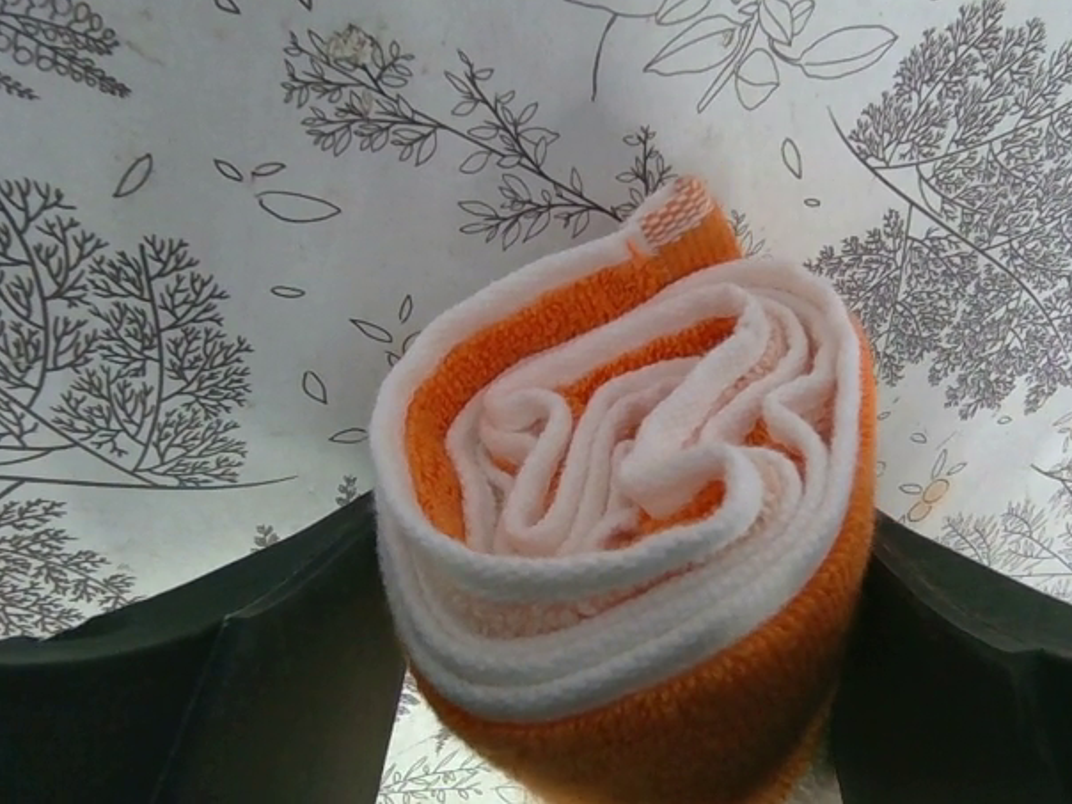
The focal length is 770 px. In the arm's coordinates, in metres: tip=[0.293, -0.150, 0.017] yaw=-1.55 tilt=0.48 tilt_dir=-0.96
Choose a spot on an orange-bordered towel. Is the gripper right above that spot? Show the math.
Orange-bordered towel: pixel (623, 417)
Going straight down, the gripper lands at: (611, 485)
Gap right in the image ≈ -0.006 m
Gap up in the image ≈ 0.034 m
Image right, in the arm's axes = (cos(yaw), sin(yaw)) = (cos(-1.55), sin(-1.55)) = (0.021, -1.000)
Image up, in the arm's axes = (-sin(yaw), cos(yaw)) = (1.000, 0.021)
Move = gap right × image right + gap up × image up = -0.006 × (0.021, -1.000) + 0.034 × (1.000, 0.021) = (0.034, 0.007) m
New position = tip + move = (0.293, -0.150) + (0.034, 0.007) = (0.327, -0.143) m
Distance to move = √(0.034² + 0.007²) = 0.035 m
Lined up (within 0.02 m)? 0.035 ≥ 0.02, so no
